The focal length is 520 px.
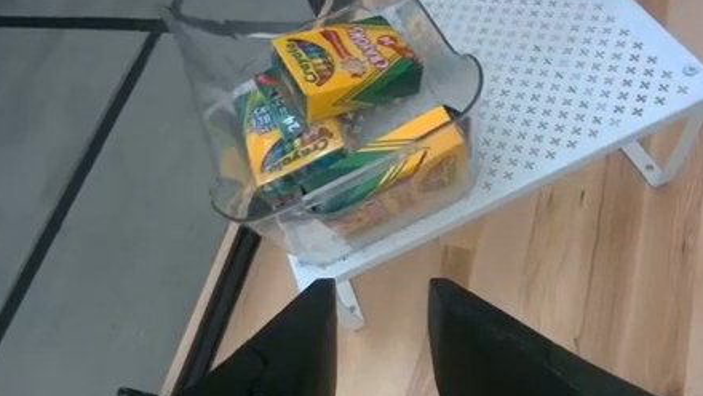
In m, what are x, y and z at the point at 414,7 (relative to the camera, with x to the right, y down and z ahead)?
(0.042, -0.128, 0.352)

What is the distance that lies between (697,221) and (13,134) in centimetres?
261.2

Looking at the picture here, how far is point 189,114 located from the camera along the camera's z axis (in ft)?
6.584

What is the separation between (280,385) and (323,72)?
0.339 meters

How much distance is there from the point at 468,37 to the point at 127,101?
80.25 inches

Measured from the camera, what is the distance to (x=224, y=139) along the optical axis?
389 mm

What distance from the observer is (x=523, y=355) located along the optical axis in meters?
0.070

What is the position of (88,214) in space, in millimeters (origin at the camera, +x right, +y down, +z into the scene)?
(-992, 64, 1921)

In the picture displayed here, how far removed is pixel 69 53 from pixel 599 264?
2646mm

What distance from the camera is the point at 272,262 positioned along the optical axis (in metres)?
0.553

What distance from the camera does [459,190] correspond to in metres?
0.358

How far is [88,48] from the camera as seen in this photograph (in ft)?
7.950

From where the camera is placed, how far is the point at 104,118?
214.9 centimetres

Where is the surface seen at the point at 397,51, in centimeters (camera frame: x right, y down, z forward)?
(3.5, -11.2, 39.9)

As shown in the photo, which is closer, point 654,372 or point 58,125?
point 654,372

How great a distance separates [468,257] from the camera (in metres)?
0.491

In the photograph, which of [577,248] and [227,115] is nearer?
[227,115]

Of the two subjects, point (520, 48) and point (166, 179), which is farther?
point (166, 179)

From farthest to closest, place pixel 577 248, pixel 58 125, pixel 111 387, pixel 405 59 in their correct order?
pixel 58 125, pixel 111 387, pixel 577 248, pixel 405 59

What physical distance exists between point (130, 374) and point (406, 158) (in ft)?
5.110

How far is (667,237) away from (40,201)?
2195 millimetres

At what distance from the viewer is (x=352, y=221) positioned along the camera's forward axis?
1.099 ft

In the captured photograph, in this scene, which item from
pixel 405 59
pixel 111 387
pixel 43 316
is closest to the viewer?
pixel 405 59
